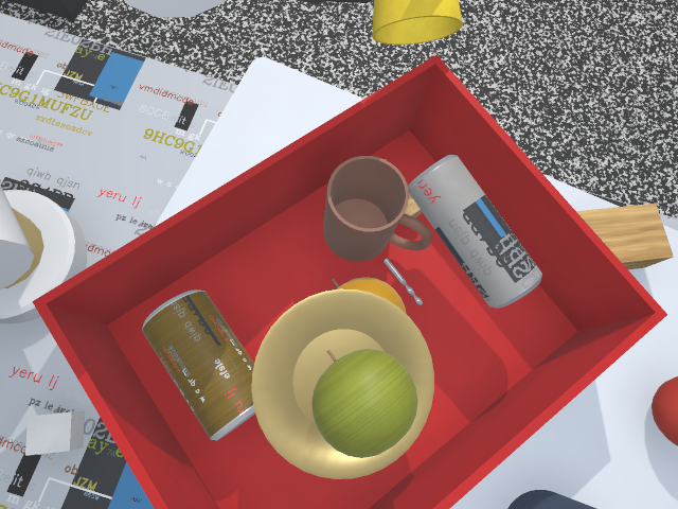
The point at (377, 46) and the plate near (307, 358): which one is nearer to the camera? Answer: the plate near (307, 358)
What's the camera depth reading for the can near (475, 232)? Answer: 40.5 cm
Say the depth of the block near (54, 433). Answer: 42.7 cm
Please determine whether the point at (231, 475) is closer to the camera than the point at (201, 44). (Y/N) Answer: Y
